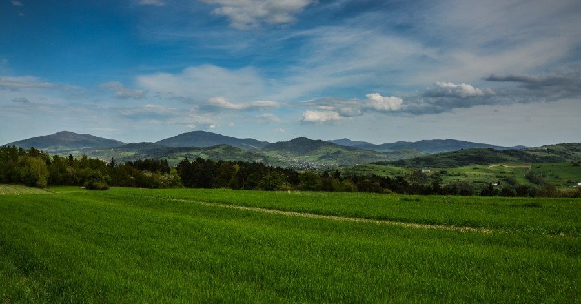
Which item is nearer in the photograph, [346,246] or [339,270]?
[339,270]

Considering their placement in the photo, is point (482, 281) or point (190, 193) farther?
point (190, 193)

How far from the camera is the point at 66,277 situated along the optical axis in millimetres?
8789

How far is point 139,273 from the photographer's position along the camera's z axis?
894 centimetres

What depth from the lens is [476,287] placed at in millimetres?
7801

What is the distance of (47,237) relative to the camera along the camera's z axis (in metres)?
14.1

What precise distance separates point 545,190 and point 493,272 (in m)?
89.0

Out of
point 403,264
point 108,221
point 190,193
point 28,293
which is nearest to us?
point 28,293

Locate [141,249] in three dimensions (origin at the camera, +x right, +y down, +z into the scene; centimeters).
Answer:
(-595, 388, 1206)

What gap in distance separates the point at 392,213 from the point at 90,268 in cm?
1927

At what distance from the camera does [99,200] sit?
35938mm

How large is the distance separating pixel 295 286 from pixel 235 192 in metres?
38.0

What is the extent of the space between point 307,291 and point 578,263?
9404 millimetres

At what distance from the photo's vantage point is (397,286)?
798 cm

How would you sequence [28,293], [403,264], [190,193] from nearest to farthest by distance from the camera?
[28,293] → [403,264] → [190,193]

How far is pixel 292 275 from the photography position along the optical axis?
8.84 m

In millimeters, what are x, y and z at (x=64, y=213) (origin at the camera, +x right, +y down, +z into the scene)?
(-16879, 4636, 22672)

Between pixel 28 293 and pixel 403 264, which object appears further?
pixel 403 264

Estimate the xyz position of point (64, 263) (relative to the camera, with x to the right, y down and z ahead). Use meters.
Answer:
(-7.53, 3.70, 10.11)

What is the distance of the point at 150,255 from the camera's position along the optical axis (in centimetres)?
1118

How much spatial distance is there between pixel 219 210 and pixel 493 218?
2052 centimetres

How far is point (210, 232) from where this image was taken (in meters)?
15.6

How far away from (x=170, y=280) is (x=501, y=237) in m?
14.9
